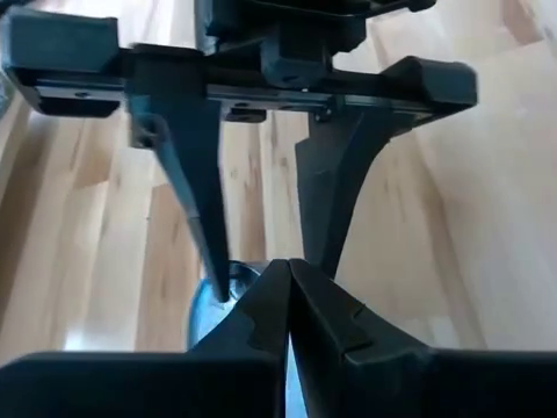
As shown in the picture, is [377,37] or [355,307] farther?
[377,37]

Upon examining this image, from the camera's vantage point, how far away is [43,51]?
10.4 cm

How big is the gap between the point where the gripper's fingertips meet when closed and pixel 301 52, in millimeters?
78

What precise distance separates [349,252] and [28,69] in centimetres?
16.2

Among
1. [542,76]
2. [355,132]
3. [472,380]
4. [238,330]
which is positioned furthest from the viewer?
[542,76]

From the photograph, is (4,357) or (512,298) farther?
(4,357)

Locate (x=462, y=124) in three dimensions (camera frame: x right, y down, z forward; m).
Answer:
(0.103, -0.047, 0.217)

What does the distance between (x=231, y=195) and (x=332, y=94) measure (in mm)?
114

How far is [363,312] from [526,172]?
0.17 m

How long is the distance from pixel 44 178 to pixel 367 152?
0.30 meters

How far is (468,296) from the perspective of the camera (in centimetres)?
17.7

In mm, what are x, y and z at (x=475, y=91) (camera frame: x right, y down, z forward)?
(82, -49, 161)

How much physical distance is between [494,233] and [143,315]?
0.20 m

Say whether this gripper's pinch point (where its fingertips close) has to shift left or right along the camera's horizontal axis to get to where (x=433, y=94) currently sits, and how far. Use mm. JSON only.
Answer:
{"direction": "right", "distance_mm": 58}

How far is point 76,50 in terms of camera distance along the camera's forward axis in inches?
4.24

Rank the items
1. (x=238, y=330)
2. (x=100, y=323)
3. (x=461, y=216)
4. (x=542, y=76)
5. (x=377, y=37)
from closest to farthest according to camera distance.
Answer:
(x=238, y=330) → (x=461, y=216) → (x=542, y=76) → (x=100, y=323) → (x=377, y=37)

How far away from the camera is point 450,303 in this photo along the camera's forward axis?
0.583 ft

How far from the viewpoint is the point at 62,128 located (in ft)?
1.16

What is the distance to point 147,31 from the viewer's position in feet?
1.24

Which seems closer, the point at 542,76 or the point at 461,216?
the point at 461,216

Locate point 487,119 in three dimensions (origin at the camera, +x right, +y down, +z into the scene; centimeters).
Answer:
(11.5, -4.9, 21.3)

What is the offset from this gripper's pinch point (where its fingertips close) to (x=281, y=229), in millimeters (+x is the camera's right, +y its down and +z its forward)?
(-2, -8, 114)

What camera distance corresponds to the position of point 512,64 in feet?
0.73

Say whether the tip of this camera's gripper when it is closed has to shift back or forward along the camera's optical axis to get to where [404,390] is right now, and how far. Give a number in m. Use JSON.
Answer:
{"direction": "back", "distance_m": 0.068}

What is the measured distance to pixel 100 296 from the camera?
24.6cm

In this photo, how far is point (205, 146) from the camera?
5.11 inches

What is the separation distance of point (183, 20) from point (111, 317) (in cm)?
28.9
